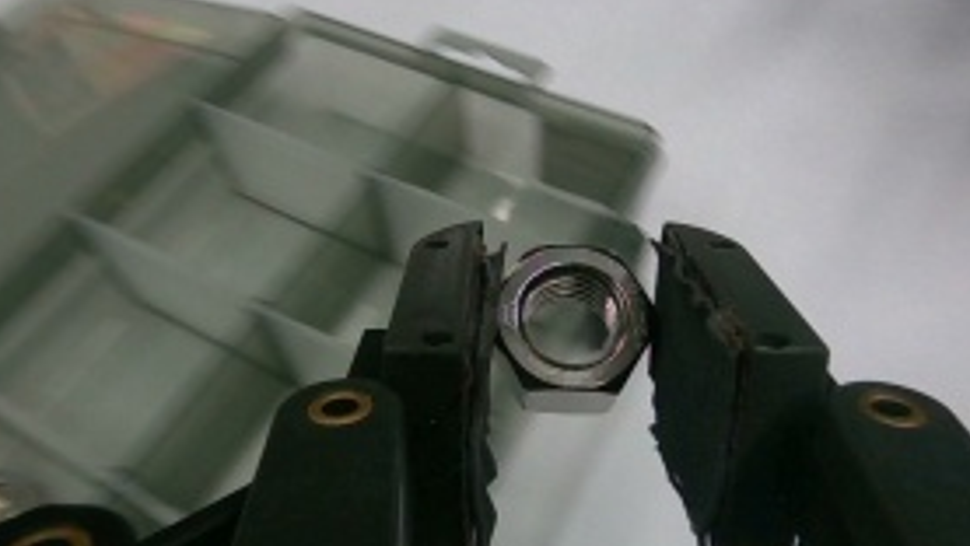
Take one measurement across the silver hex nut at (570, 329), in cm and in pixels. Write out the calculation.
Actual span ~ 1.8 cm
Opposite edges: (499, 329), (649, 329)
Span in pixels = 649 - 499 = 150 px
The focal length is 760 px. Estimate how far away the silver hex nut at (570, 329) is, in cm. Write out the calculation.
Distance = focal length * actual span / span in pixels = 760 * 1.8 / 150 = 9.1 cm
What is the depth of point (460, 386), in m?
0.077
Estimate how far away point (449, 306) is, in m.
0.082
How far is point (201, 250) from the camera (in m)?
0.241
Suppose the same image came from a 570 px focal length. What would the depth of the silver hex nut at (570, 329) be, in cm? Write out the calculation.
Distance = focal length * actual span / span in pixels = 570 * 1.8 / 150 = 6.8 cm
